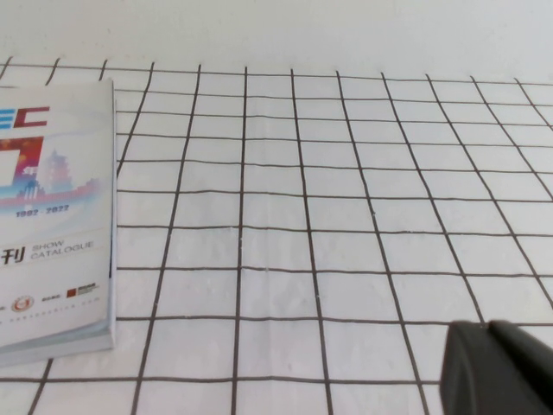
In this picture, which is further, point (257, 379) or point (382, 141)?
point (382, 141)

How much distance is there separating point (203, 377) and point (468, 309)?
17.0 cm

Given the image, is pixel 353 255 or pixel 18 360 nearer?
pixel 18 360

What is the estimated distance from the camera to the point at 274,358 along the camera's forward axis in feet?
0.960

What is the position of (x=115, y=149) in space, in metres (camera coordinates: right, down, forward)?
(-0.128, -0.059, 0.426)

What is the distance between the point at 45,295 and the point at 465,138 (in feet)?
1.252

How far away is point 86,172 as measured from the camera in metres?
0.393

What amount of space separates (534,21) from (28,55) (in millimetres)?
545

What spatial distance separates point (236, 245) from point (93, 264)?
96 mm

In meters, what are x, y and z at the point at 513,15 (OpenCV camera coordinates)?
(0.255, -0.217, 0.552)

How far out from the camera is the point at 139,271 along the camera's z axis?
13.35 inches

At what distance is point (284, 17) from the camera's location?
552mm

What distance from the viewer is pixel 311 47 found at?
22.57 inches

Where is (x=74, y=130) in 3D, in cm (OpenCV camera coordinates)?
(-16.5, -7.6, 43.8)

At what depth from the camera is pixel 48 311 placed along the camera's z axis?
29.0 cm

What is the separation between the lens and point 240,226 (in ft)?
1.241

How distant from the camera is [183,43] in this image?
0.570 m

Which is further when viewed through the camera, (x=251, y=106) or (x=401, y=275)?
(x=251, y=106)

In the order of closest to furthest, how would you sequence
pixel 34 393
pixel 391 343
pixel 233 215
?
pixel 34 393 < pixel 391 343 < pixel 233 215

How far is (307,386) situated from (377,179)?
0.680 feet

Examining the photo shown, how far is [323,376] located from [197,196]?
0.179 meters

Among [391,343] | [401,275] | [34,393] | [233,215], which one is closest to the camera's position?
[34,393]

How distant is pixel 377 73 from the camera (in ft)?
1.917
